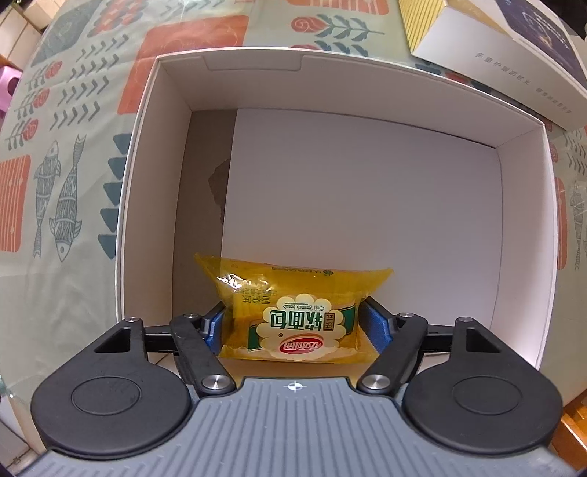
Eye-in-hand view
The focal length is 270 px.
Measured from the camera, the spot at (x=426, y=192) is 0.169 meters away.
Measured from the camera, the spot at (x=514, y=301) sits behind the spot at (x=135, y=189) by 0.037 meters.
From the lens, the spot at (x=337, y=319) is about 0.122 meters away.
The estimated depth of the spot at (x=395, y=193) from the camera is 0.168 meters.
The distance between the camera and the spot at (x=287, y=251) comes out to 0.164 meters.
